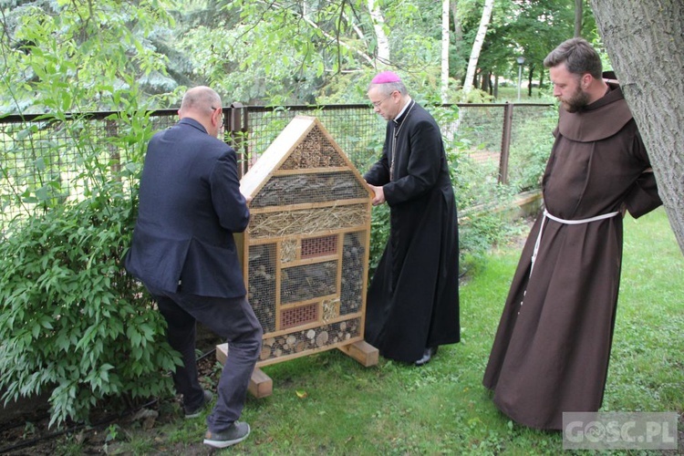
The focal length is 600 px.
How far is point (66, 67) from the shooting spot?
9.83 ft

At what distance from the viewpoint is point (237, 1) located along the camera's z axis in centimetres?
537

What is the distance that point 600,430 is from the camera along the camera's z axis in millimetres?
3396

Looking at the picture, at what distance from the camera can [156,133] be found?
3.26 m

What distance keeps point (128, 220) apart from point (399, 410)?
1.98 metres

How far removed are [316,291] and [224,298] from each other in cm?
96

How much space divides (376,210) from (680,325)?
271 centimetres

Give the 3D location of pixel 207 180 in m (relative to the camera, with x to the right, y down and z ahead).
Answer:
(-0.66, -0.24, 2.96)

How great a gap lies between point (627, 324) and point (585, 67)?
274 cm

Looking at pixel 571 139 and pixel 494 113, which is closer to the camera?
pixel 571 139

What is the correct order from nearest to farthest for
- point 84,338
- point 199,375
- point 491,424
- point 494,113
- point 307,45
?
point 84,338, point 491,424, point 199,375, point 307,45, point 494,113

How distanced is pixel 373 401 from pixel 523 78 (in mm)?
33768

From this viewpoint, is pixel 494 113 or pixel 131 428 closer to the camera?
pixel 131 428

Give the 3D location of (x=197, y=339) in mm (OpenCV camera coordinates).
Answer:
(-1081, 836, 4488)

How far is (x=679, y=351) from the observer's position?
14.9 ft

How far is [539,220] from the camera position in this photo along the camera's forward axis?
12.0 feet

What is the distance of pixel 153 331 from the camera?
10.3ft

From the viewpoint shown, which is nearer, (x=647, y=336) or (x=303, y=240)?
(x=303, y=240)

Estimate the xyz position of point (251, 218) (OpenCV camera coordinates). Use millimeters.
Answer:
(-529, -56, 3500)

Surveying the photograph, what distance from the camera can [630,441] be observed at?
132 inches

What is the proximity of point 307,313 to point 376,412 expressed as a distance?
2.54ft

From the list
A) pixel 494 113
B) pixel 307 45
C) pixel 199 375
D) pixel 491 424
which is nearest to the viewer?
pixel 491 424

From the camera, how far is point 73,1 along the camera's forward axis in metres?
4.47
